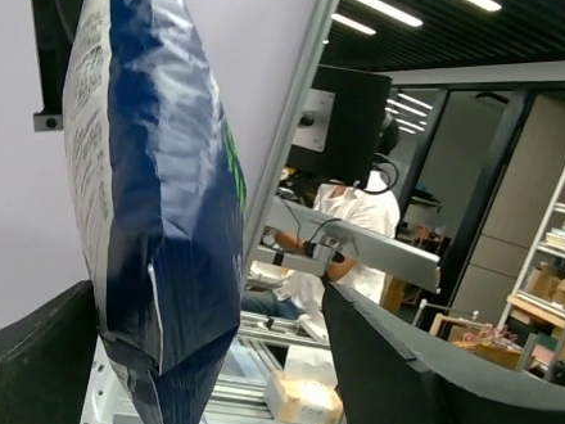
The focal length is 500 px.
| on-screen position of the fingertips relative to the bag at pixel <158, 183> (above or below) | below |
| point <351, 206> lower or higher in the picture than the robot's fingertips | higher |
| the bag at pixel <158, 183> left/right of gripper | left |
